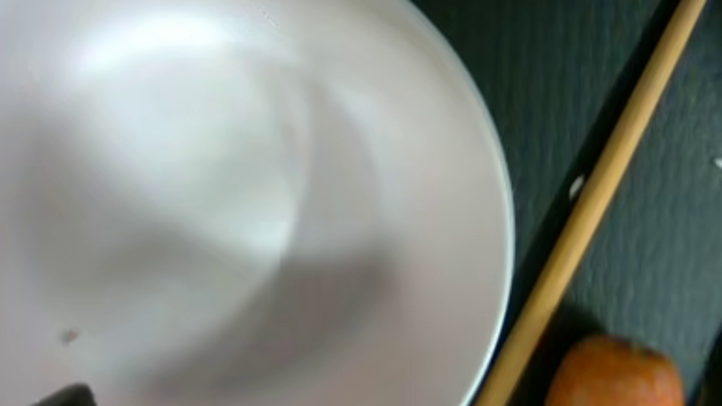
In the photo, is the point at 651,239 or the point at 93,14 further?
the point at 651,239

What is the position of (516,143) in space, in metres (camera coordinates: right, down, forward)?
(0.042, -0.016, 0.161)

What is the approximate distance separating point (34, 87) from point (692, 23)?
167 mm

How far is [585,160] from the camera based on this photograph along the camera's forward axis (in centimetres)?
16.4

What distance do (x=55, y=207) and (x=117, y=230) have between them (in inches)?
0.60

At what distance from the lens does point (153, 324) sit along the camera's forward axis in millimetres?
160

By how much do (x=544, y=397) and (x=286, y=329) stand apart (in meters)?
0.078

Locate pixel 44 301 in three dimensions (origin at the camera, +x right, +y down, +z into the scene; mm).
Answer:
(-78, 25, 157)

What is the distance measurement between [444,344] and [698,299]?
3.06 inches

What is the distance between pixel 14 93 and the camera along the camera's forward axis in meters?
0.147

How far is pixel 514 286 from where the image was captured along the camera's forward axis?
16.9 centimetres

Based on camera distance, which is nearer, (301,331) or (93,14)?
(93,14)

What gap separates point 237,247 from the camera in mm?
159

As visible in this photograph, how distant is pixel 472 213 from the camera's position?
16.3cm

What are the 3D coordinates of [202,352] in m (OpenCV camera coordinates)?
(-0.041, 0.039, 0.163)

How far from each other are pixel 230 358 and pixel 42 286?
49 mm

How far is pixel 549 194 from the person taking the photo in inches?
6.47

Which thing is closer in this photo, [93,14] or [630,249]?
[93,14]

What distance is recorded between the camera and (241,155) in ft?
0.507

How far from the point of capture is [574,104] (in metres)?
0.160

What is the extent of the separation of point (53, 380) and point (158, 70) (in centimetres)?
8.4
